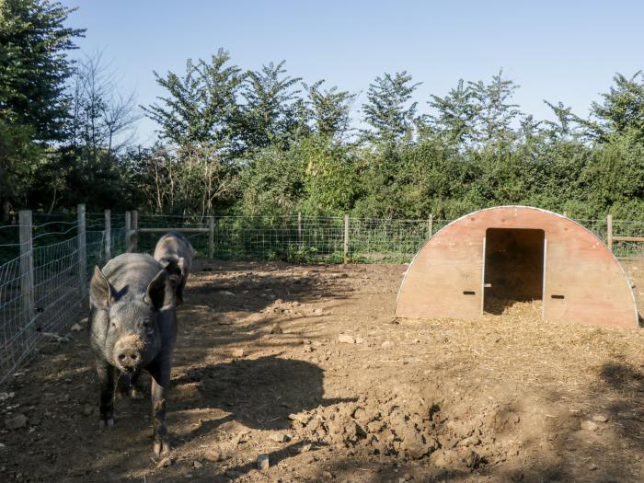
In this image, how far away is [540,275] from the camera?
9414 millimetres

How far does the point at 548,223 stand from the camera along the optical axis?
7613 mm

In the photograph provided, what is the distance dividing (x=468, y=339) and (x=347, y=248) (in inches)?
350

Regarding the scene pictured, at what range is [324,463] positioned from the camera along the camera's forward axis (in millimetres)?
3602

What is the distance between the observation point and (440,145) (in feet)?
64.0

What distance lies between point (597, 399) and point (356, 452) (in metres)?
2.37

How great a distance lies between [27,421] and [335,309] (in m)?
5.12

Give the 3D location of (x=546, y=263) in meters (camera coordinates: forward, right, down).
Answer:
(7.68, 3.10, 0.31)

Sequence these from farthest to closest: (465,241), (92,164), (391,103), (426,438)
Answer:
1. (391,103)
2. (92,164)
3. (465,241)
4. (426,438)

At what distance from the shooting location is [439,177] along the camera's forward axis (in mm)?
18578

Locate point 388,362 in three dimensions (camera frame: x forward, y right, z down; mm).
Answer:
(5703, 685, 1247)

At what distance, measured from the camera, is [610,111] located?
23.2 metres

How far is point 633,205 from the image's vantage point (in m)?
18.4

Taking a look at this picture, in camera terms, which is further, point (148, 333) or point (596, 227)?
point (596, 227)

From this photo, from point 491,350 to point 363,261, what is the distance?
939 centimetres

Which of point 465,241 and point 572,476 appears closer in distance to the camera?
point 572,476

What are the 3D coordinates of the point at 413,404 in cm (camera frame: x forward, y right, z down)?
(464, 76, 136)

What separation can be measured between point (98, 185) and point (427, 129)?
11644mm

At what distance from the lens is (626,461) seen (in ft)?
12.1

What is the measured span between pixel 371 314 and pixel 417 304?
73cm

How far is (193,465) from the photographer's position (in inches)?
139

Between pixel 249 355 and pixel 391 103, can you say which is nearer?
pixel 249 355

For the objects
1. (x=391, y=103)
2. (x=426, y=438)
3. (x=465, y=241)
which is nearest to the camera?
(x=426, y=438)
